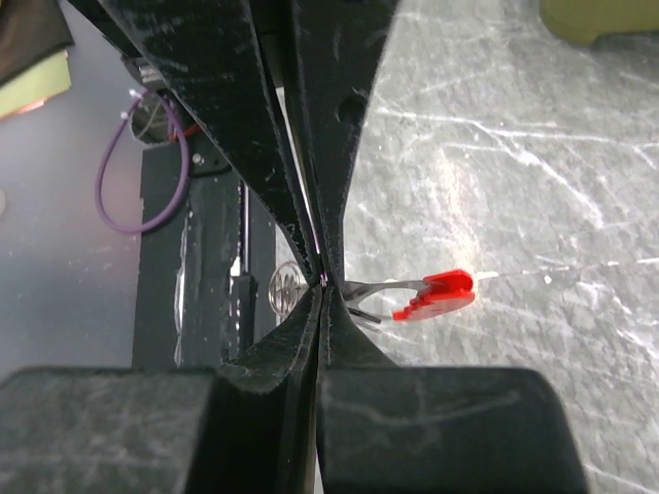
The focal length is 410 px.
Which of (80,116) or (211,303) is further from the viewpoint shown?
(80,116)

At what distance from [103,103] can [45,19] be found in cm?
20.3

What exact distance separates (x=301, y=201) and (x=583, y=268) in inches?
13.05

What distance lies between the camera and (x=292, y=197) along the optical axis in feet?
0.377

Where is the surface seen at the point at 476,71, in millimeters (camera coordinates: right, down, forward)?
(151, -189, 437)

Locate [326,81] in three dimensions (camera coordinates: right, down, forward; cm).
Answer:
(-0.2, -3.6, 8.8)

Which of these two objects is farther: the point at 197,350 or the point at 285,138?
the point at 197,350

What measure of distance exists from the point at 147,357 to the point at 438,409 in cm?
44.0

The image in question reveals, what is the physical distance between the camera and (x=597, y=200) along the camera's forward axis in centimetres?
37.2

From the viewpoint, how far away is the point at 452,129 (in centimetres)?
42.2

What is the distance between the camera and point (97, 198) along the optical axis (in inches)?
18.90

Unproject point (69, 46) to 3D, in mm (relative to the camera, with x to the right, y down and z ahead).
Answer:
(-383, -284, 573)

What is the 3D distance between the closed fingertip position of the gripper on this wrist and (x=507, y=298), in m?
0.267

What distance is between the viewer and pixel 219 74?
0.079 metres

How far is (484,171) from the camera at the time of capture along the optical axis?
402 mm

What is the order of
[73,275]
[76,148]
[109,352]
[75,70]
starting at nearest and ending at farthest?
[109,352], [73,275], [76,148], [75,70]

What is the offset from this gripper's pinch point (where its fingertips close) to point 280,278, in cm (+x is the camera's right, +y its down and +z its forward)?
(-5.2, 1.5, 26.2)

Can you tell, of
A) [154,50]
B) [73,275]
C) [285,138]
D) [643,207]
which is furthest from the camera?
[73,275]

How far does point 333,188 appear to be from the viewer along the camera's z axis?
116 millimetres

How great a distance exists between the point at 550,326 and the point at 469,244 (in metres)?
0.100

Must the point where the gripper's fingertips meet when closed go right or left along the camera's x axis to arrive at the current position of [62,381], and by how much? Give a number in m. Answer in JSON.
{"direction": "left", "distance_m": 0.018}

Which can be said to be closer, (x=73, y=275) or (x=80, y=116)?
(x=73, y=275)

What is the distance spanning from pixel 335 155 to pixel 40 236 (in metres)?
0.519

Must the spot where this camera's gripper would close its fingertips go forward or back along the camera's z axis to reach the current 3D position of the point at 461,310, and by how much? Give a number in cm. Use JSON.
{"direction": "forward", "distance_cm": 21.8}

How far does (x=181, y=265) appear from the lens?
1.420 feet

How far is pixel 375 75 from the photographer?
0.298 ft

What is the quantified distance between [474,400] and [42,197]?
60.8 cm
